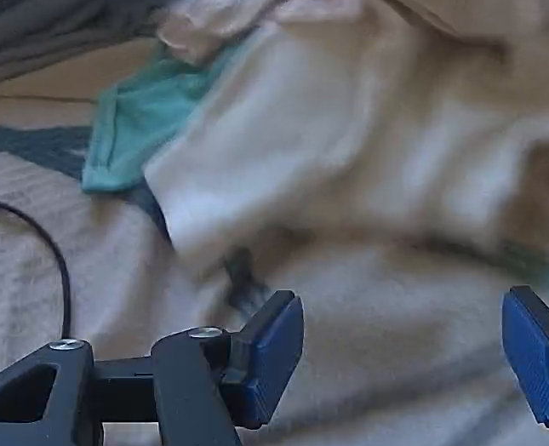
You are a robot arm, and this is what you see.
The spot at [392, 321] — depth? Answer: 28.6 cm from the camera.
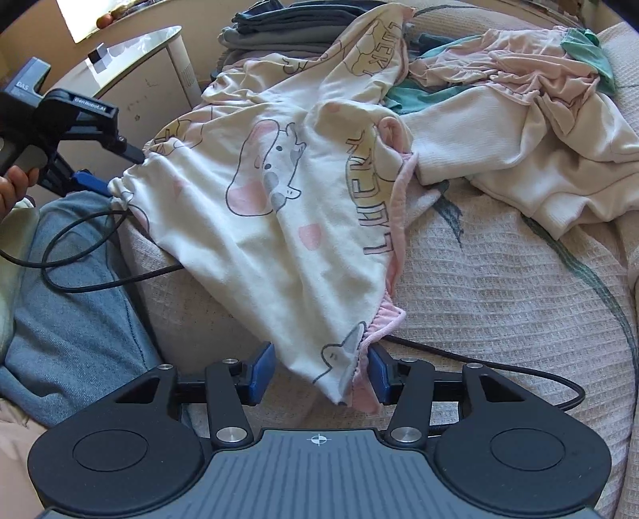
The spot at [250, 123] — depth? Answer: 26.4 cm from the camera.
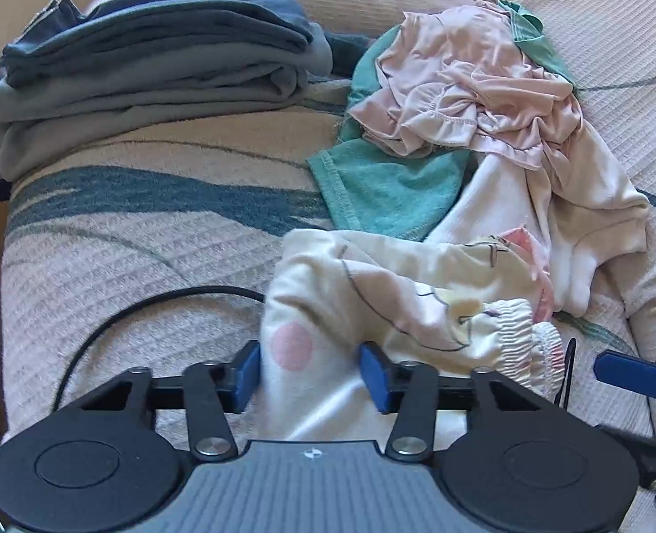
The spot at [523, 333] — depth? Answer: 14.2 cm from the camera.
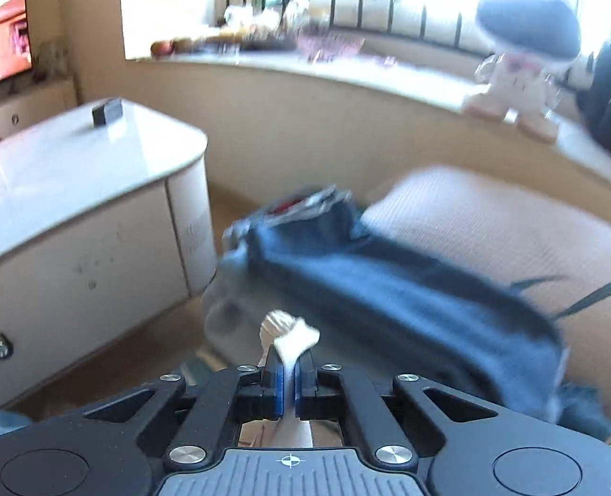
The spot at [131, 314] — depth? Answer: 52.5 cm from the camera.
